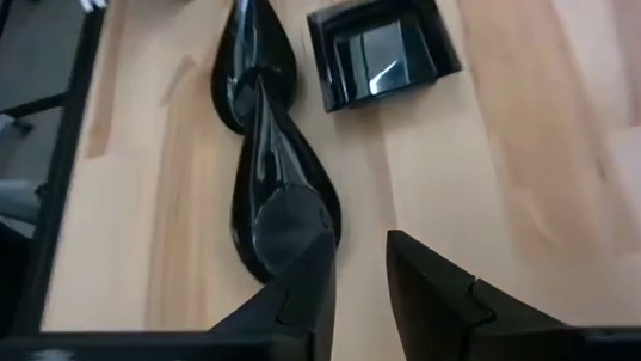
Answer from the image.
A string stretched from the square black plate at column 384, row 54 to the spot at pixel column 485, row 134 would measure 6.0 cm.
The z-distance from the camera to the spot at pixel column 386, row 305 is 15.5 cm.
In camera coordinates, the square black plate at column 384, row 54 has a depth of 18.4 cm.
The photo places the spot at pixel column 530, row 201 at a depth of 15.1 cm.
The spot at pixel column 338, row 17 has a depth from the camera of 19.7 cm.
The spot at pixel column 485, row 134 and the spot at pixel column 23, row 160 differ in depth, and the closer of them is the spot at pixel column 485, row 134.
